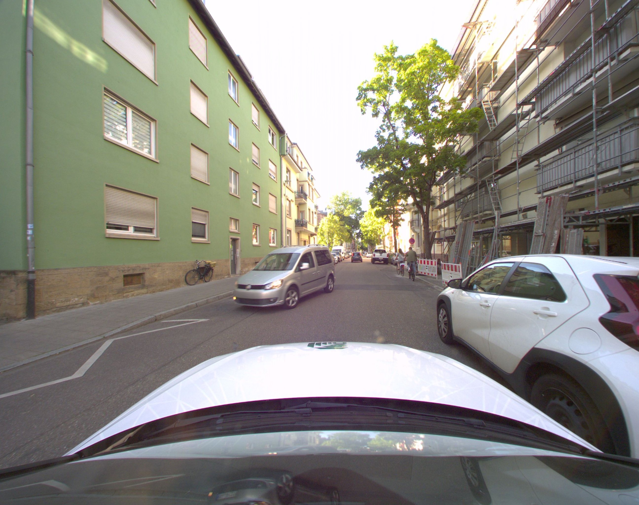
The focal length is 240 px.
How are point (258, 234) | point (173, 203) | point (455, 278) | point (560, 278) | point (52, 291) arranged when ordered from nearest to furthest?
point (560, 278) → point (455, 278) → point (52, 291) → point (173, 203) → point (258, 234)

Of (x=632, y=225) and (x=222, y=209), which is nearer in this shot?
(x=222, y=209)

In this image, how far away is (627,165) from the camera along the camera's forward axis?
22.8 ft

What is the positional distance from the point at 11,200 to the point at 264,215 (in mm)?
14202

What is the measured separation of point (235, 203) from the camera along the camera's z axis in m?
15.0

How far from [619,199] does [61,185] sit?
15234mm

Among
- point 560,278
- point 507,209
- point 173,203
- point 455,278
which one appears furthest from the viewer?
point 507,209

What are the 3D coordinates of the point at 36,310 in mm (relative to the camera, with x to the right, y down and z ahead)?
(-6801, 1381, 5652)

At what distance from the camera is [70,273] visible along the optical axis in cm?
643

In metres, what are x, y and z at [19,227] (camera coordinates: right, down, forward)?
(-7.13, -0.53, 5.59)

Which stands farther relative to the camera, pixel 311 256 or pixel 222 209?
pixel 222 209

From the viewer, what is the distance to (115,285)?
7.58 metres

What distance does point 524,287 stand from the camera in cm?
224

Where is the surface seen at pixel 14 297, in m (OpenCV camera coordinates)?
(-7.18, 1.07, 5.55)

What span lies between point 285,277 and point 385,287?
5.31 metres

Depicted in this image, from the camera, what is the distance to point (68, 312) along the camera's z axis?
6.15 meters

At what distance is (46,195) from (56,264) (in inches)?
67.6

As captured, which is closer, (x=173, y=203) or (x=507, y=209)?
(x=173, y=203)

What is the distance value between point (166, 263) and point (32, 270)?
13.2ft

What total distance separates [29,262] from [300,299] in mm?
6518

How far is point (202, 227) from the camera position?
1212 centimetres

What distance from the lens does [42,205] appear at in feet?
19.3

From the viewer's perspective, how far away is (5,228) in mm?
5696
